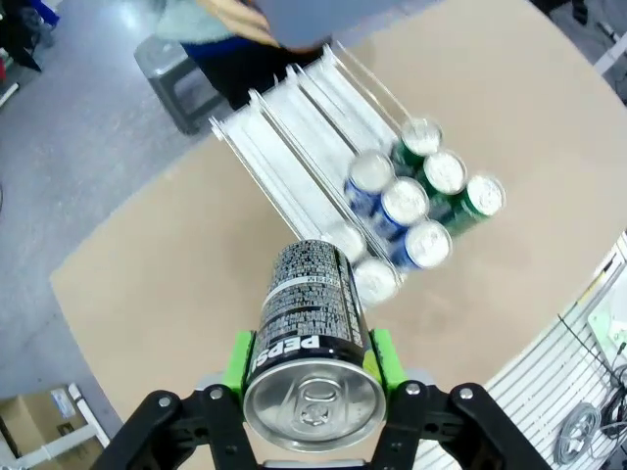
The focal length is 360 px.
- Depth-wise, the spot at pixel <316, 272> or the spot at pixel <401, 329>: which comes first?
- That's the spot at pixel <316, 272>.
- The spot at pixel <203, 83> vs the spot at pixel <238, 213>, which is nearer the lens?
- That would be the spot at pixel <238, 213>.
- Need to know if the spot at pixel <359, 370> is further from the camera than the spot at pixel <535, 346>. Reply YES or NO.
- NO.
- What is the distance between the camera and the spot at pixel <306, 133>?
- About 0.547 m.
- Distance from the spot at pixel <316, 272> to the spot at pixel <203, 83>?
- approx 1.691 m
